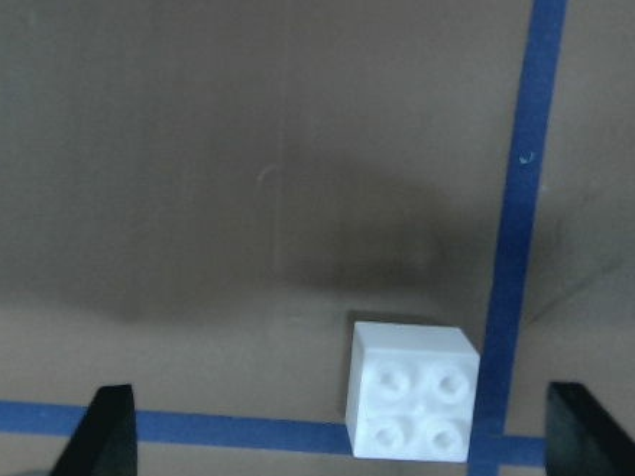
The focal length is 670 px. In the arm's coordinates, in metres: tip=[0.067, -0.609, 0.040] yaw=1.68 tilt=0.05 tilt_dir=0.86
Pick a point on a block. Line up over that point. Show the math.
Block: at (414, 391)
Going straight down, the gripper lands at: (329, 328)
Error right in the image ≈ 0.022 m
Error up in the image ≈ -0.010 m
Image right, in the arm's axes = (cos(yaw), sin(yaw)) = (cos(1.68), sin(1.68)) = (-0.109, 0.994)
Image up, in the arm's axes = (-sin(yaw), cos(yaw)) = (-0.994, -0.109)
Move = error right · image right + error up · image up = 0.022 · (-0.109, 0.994) + (-0.010) · (-0.994, -0.109) = (0.008, 0.023) m
New position = tip + move = (0.067, -0.609) + (0.008, 0.023) = (0.075, -0.586) m
Distance to move = √(0.008² + 0.023²) = 0.024 m
Already lined up (within 0.02 m)? 0.024 ≥ 0.02, so no
